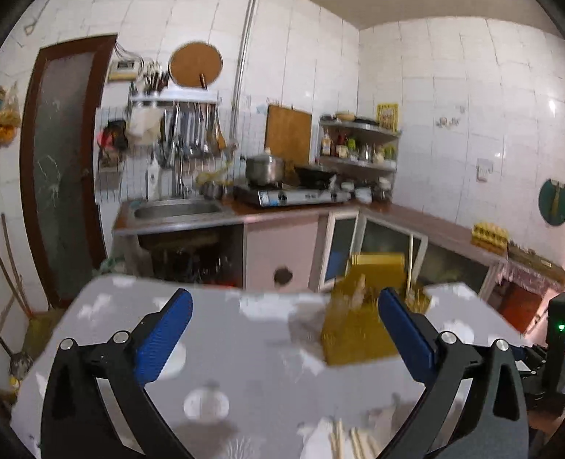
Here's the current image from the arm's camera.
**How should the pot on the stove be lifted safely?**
It should be kept level and held securely on both sides, after checking that it is not hot.

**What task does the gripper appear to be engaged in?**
It appears to be picking up or sorting the slender pale sticks on the table, possibly to place them in the yellow container.

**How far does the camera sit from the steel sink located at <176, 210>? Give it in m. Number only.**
1.03

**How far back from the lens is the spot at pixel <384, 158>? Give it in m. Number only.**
1.82

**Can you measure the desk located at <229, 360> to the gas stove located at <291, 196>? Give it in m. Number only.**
1.05

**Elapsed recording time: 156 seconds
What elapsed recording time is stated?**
156 seconds.

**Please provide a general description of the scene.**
The photo shows a kitchen with white tiled walls, a counter with a sink and a stove, and utensils hanging on the wall. A pale grey surface fills the foreground, with a yellow container standing on it. Dark gripper fingers with blue inner surfaces are visible near the bottom.

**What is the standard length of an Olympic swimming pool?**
An Olympic swimming pool is 50 metres long.

